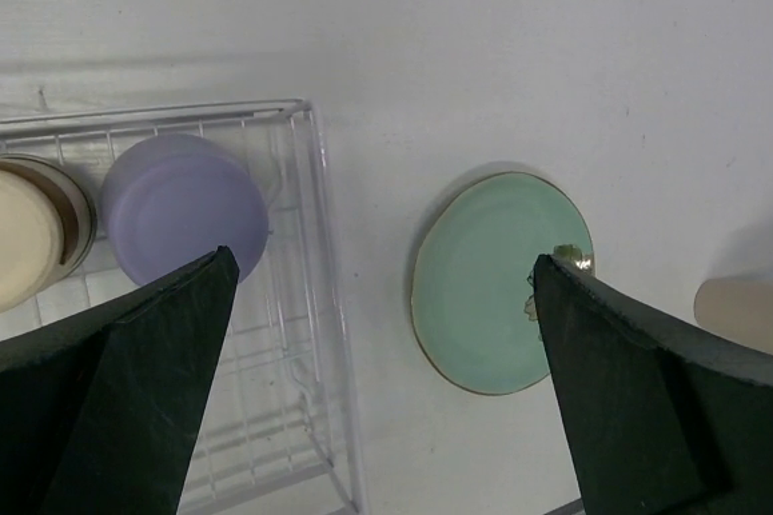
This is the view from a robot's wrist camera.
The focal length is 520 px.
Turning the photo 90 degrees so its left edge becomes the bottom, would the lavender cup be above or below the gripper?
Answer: Below
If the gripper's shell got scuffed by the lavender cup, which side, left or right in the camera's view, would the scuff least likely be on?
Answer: Right
